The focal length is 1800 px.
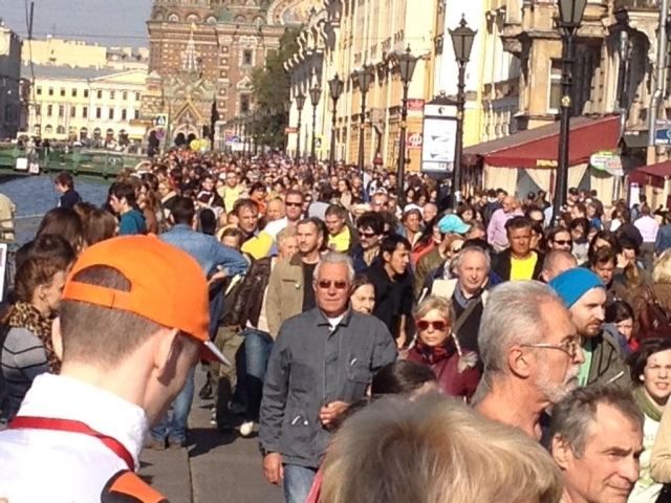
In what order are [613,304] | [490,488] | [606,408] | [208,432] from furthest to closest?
1. [208,432]
2. [613,304]
3. [606,408]
4. [490,488]

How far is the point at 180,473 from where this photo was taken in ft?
39.2

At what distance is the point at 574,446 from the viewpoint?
496 cm

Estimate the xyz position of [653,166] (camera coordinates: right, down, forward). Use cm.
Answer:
(583, -157, 3297)

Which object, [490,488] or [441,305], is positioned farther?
[441,305]

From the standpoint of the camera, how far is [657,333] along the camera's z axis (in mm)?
9695

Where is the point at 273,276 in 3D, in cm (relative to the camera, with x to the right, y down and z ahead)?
(-42, 17, 1217)

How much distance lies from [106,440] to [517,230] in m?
9.85

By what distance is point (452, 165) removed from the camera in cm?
3139

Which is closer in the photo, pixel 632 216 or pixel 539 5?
pixel 632 216

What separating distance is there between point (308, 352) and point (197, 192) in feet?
70.7

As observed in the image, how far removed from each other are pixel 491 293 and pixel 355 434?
2.69 m

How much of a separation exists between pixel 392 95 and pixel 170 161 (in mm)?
11121

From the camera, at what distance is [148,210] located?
17328 millimetres

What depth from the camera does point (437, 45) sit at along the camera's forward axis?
67.9m

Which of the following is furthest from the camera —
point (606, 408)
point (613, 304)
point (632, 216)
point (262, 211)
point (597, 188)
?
point (597, 188)

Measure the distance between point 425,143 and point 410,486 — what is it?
95.0ft

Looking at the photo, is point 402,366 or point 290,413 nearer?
point 402,366

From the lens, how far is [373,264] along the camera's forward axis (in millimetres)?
13508

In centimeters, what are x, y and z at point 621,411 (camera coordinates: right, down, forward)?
(80, 45, 503)

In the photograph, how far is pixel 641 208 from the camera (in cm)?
3016

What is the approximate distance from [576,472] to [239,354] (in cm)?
922

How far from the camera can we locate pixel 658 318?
9.80m
